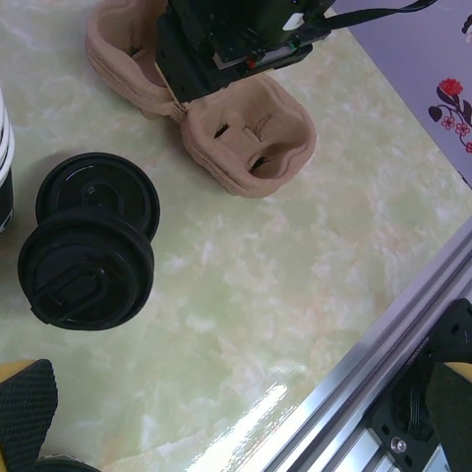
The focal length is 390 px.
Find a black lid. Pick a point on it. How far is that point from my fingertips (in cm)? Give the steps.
Where the fingertips would meet: pixel (240, 356), depth: about 9.5 cm
Black lid: pixel (92, 179), depth: about 28.3 cm
Ahead = object depth - fingertip depth = 28.3 - 9.5 = 18.8 cm
Right of the fingertips: about -10.6 cm
Down from the fingertips: about -7.1 cm
Distance = sqrt(ahead^2 + right^2 + down^2) = sqrt(18.8^2 + (-10.6)^2 + (-7.1)^2) = 22.7 cm
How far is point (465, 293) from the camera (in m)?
0.46
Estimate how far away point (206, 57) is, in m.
0.25
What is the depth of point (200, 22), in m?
0.23
